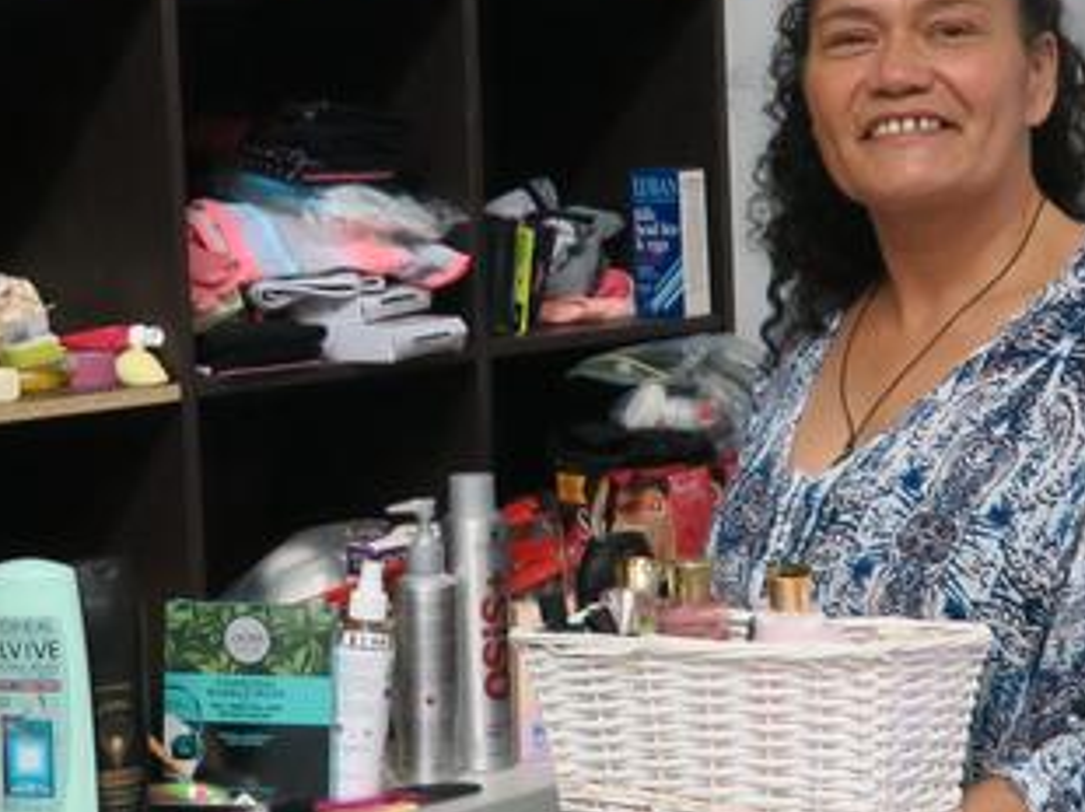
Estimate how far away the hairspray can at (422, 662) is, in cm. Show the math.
Edge pixels: (422, 500), (428, 787)
Physical span ≈ 24.0 cm
Span in pixels = sqrt((428 - 422)^2 + (787 - 500)^2) = 287 px
Focal length ≈ 2480 px
Distance from the camera = focal length * physical span / span in pixels = 2480 * 24.0 / 287 = 207.4 cm
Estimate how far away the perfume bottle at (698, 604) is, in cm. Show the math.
Edge pixels: (694, 560), (694, 638)
Physical span ≈ 5.5 cm
Span in pixels = 638 - 560 = 78 px
Distance from the camera = focal length * physical span / span in pixels = 2480 * 5.5 / 78 = 174.9 cm
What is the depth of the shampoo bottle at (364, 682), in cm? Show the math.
Edge pixels: (366, 559), (358, 805)
Physical span ≈ 19.9 cm
Span in pixels = sqrt((366 - 358)^2 + (805 - 559)^2) = 246 px
Distance from the camera = focal length * physical span / span in pixels = 2480 * 19.9 / 246 = 200.6 cm
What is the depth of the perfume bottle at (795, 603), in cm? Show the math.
Edge pixels: (791, 564), (791, 642)
Physical span ≈ 5.5 cm
Span in pixels = 642 - 564 = 78 px
Distance from the camera = focal length * physical span / span in pixels = 2480 * 5.5 / 78 = 174.9 cm
